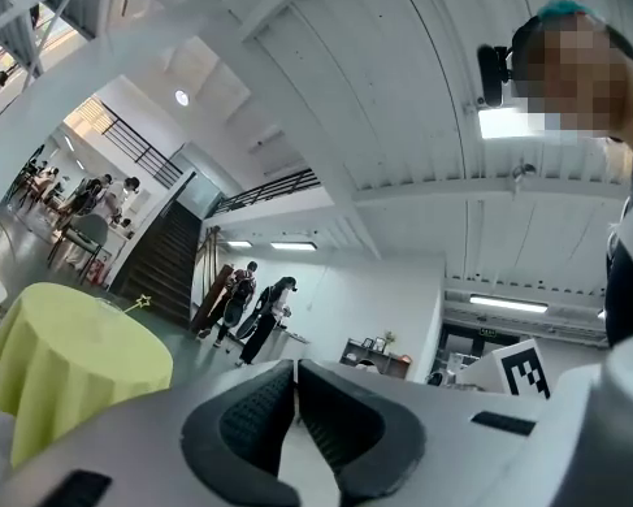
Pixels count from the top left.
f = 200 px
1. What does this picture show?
It is a tilted, wide-angle view past a dark gripper into a large white indoor space with people, a cloth-covered table and a staircase.
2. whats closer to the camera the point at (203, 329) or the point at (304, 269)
point at (203, 329)
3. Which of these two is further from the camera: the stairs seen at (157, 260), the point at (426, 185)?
stairs seen at (157, 260)
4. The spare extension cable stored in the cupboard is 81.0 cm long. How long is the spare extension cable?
The spare extension cable is 81.0 cm long.
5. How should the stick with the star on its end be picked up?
Grip it gently by its thin stick, keeping the jaws clear of the star and the tablecloth.
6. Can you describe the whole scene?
A dark two-jawed gripper is at the bottom of a tilted view of a bright room with a white beamed ceiling and strip lights. A round table with a yellow-green cloth stands on the left, near a dark staircase and several people. Another person, whose face is blurred, is close to the camera at the upper right.
